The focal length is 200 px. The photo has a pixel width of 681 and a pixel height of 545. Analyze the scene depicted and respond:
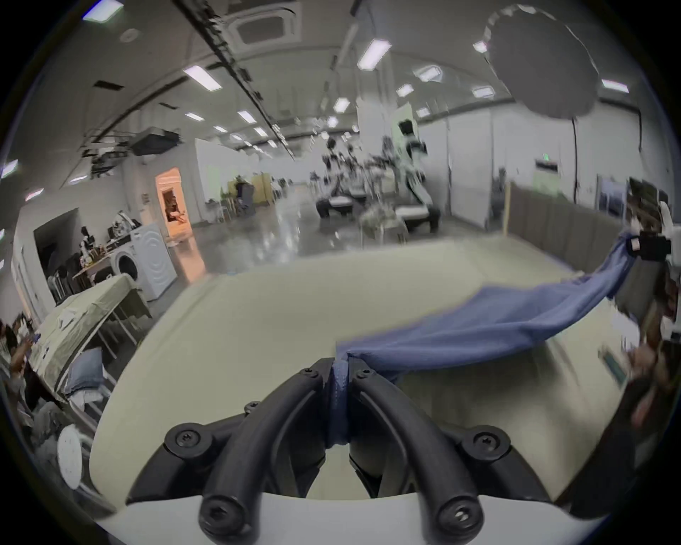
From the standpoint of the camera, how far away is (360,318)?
0.57 meters

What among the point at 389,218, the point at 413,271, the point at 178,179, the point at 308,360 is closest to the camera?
the point at 308,360

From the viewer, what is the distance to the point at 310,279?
0.82 metres

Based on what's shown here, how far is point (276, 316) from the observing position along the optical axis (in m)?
0.62

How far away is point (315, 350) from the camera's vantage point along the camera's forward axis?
0.48 metres

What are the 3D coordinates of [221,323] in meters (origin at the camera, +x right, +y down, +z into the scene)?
(-0.407, 0.171, 0.597)

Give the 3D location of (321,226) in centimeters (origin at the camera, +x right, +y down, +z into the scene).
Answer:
(-36.2, -86.4, 362.0)

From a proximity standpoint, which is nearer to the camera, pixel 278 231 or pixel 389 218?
pixel 389 218

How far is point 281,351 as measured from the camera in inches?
18.93

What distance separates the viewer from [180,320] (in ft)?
2.04

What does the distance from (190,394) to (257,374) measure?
0.19 meters

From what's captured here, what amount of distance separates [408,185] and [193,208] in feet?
22.34

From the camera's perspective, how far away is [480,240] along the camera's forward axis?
1059 mm

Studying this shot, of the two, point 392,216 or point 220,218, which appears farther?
point 220,218

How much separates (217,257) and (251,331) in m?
2.87

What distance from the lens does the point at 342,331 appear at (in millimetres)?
534

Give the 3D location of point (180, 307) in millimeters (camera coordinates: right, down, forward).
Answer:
(-722, 150, 709)

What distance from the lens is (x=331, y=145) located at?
3341 millimetres

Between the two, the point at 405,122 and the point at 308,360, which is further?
the point at 405,122

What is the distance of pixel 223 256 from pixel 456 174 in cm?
402.2

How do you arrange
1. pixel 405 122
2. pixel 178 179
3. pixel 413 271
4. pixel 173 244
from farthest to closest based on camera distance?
pixel 178 179 > pixel 173 244 > pixel 405 122 > pixel 413 271

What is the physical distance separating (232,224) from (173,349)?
5.63m

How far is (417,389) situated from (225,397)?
1.376ft
